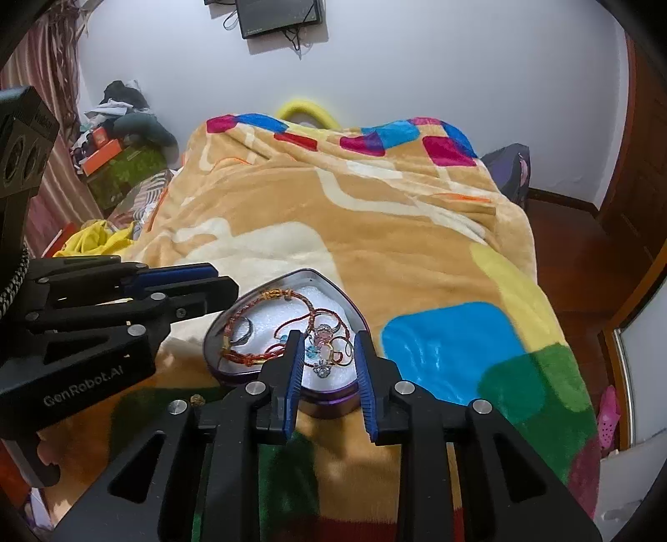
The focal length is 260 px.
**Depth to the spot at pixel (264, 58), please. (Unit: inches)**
Approx. 36.5 inches.

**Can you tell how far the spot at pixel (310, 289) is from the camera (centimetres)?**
Approx. 17.9 centimetres.

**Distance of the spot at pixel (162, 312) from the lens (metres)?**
Approx. 0.091 metres.

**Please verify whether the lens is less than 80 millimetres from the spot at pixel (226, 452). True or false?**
True.

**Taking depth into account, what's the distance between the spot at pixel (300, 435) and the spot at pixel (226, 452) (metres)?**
Approx. 0.082 metres.

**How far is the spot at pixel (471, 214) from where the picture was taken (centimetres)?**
Approx. 32.2 centimetres.

